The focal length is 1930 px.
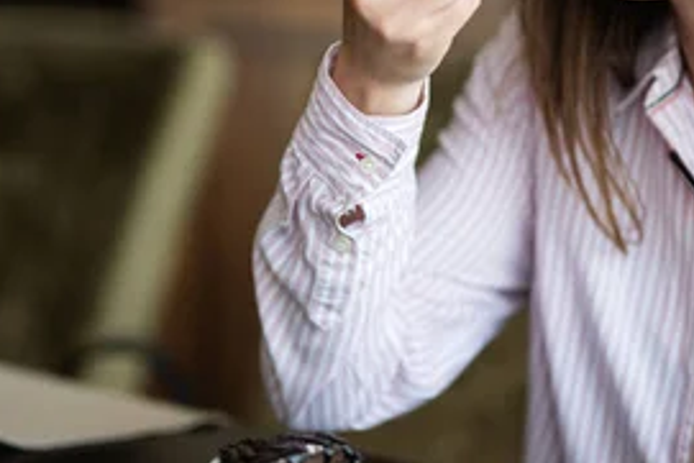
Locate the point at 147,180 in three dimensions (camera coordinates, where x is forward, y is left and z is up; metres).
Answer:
(2.35, 0.24, 0.06)

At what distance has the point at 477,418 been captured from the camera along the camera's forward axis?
1911 mm

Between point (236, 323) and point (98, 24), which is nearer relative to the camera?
point (98, 24)

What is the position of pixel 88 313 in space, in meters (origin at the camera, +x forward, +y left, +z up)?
(2.35, 0.31, -0.10)

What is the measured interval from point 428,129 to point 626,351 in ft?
1.53

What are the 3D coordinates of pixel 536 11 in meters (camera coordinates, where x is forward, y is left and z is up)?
(1.66, -0.16, 0.19)

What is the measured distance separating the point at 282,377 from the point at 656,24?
1.45 ft

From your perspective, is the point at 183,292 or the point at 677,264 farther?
the point at 183,292

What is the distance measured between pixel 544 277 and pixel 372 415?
0.61ft

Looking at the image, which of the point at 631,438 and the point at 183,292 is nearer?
the point at 631,438

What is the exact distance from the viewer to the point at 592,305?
1583 mm

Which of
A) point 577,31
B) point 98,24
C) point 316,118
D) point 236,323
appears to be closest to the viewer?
point 316,118

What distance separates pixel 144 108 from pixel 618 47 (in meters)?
0.88

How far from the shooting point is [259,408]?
2598mm

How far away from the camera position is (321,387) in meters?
1.55

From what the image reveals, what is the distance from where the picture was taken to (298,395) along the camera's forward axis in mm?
1553

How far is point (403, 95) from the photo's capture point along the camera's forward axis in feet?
4.42

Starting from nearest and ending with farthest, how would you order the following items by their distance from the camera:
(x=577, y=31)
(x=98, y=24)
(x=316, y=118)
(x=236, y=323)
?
1. (x=316, y=118)
2. (x=577, y=31)
3. (x=98, y=24)
4. (x=236, y=323)

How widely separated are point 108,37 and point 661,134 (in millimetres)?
1063

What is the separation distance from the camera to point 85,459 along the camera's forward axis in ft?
4.47

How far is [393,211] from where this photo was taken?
144cm

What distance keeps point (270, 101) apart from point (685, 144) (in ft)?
7.76

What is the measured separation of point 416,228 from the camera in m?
1.64
